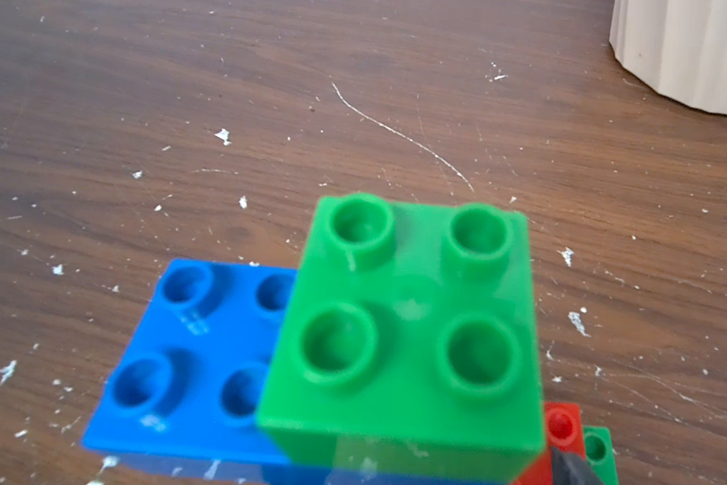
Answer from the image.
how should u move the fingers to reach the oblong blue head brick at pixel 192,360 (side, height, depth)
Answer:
3.9 cm to the left, then 4.1 cm up, then 0.9 cm back
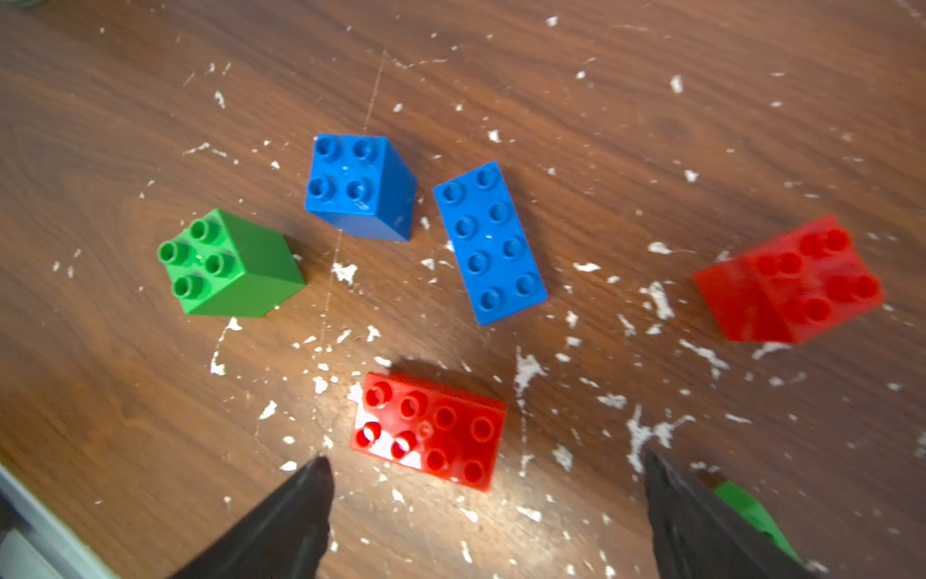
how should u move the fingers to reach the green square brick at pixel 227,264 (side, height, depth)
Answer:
10.6 cm to the left, then 3.7 cm up, then 6.3 cm forward
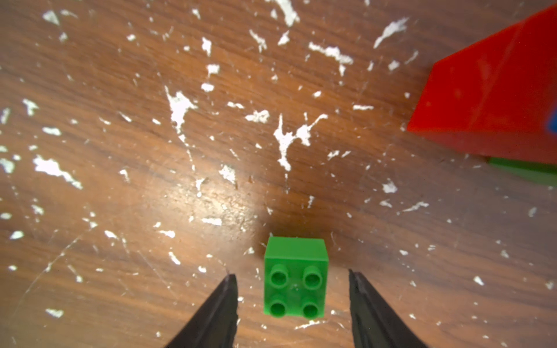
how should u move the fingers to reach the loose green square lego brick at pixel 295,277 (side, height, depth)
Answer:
0.3 cm to the right, then 0.4 cm up, then 0.2 cm forward
